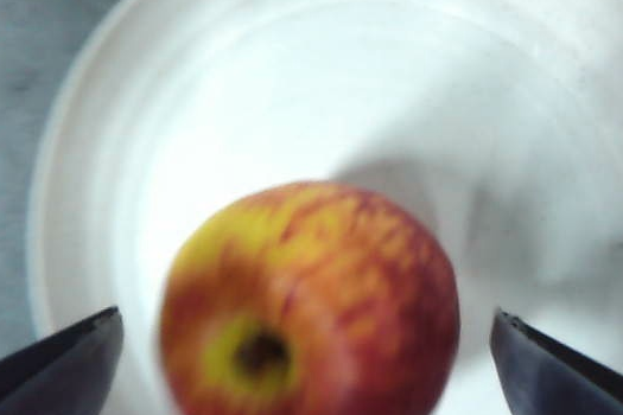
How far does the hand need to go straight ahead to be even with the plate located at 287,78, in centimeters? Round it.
6
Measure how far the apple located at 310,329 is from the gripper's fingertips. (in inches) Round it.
1
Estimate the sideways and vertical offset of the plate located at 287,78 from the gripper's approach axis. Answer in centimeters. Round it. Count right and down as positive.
(-1, -5)
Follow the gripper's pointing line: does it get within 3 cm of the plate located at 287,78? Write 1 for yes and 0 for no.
0
